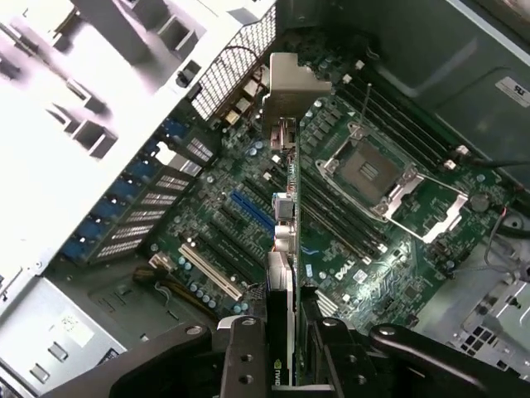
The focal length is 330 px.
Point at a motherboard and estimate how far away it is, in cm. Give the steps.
Location: (394, 215)
Edges: (215, 129), (428, 299)
Size in the image = sqrt((428 - 215)^2 + (299 - 129)^2) = 273 px
Actual size ≈ 29.9 cm
Distance = focal length * actual size / size in the image = 330 * 29.9 / 273 = 36.1 cm
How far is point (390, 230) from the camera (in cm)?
35.9
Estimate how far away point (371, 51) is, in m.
0.340
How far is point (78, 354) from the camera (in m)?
0.225
